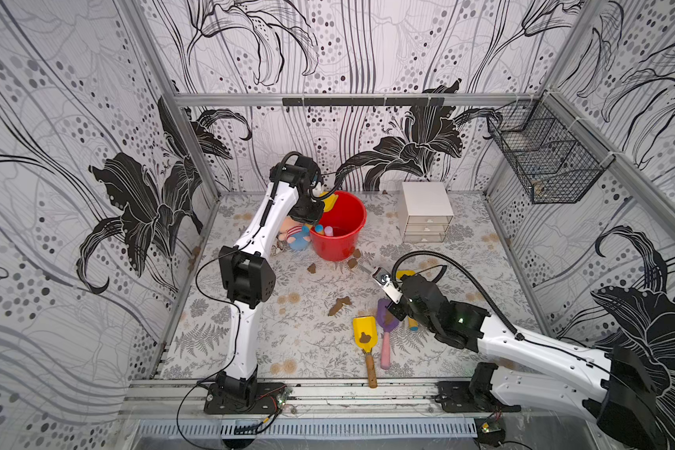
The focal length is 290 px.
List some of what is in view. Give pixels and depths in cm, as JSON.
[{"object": "yellow trowel wooden handle", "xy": [365, 328], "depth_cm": 86.3}, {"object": "white mini drawer cabinet", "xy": [426, 213], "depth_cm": 97.2}]
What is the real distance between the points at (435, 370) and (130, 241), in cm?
89.8
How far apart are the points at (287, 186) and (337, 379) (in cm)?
54.6
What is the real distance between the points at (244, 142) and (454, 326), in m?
0.929
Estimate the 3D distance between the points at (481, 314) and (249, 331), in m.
0.473
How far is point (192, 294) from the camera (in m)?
0.954
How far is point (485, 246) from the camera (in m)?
1.063
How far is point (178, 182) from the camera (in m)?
1.007
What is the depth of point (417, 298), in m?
0.575
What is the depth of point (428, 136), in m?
1.079
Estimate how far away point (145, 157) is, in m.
0.826
